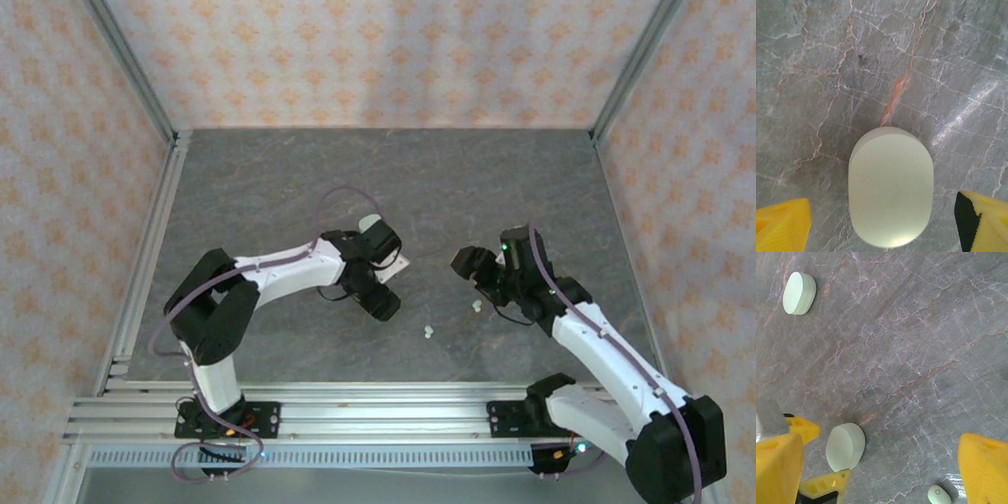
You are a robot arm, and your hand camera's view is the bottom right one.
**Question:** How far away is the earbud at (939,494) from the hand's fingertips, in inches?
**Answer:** Approximately 6.1 inches

